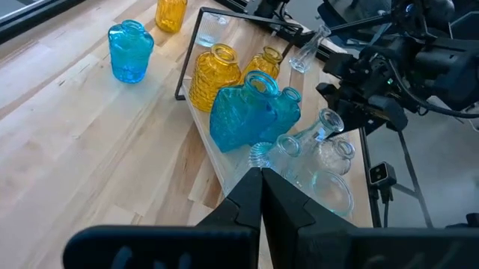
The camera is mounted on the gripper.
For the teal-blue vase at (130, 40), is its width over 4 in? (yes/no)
No

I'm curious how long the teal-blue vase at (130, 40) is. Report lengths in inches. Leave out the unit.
4.0

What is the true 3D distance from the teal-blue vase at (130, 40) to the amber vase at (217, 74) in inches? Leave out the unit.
6.0

